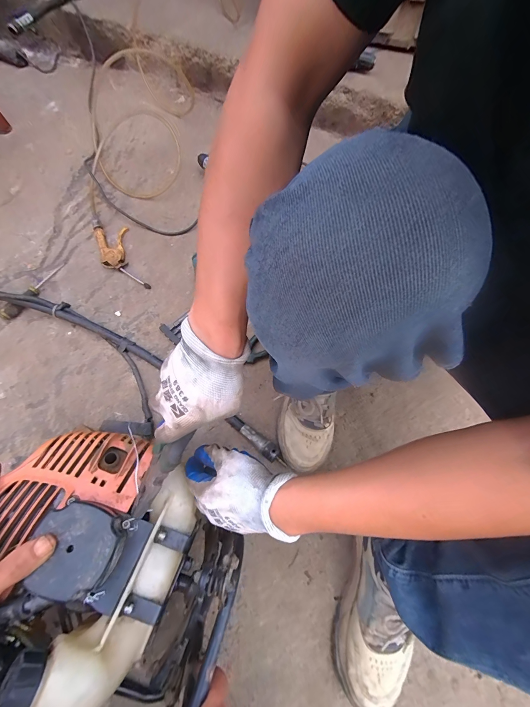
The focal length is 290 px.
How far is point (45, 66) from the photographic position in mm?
1056

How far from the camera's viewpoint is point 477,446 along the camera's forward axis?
0.801 ft

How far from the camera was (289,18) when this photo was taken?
0.635 feet

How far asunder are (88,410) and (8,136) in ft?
3.173

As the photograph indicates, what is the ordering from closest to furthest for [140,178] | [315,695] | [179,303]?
[315,695] → [179,303] → [140,178]

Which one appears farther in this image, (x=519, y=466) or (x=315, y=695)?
(x=315, y=695)

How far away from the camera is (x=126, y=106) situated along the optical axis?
3.187ft

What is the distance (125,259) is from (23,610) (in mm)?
675

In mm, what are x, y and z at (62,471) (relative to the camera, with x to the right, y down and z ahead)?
(-241, 140, 347)

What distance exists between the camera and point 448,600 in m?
0.296

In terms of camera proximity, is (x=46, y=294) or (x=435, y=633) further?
(x=46, y=294)

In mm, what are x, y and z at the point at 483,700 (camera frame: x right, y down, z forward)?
(322, 512, 430)

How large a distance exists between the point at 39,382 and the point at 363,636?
0.724 metres

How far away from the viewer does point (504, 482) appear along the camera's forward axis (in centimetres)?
21.9

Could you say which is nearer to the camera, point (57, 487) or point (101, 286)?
point (57, 487)

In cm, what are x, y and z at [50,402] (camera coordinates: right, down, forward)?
(-43.9, 9.9, 59.7)

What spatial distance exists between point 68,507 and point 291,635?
1.302 feet

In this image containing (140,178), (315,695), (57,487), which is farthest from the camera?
(140,178)

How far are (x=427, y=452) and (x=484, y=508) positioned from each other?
0.056 metres

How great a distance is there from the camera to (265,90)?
220 mm

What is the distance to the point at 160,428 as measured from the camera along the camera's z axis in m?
0.309

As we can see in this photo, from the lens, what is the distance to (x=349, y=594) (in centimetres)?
45.4
